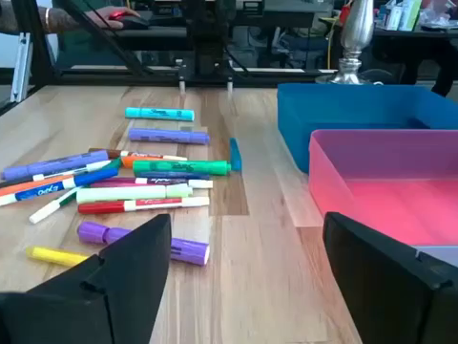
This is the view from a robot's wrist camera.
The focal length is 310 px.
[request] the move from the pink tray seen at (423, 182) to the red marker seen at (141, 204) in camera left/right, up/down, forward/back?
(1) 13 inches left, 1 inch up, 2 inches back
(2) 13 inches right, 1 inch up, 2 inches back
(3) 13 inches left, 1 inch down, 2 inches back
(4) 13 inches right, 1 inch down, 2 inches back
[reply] 3
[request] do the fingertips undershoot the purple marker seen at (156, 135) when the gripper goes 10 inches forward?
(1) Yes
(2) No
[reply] 1
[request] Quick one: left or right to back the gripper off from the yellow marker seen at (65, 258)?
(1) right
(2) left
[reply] 1
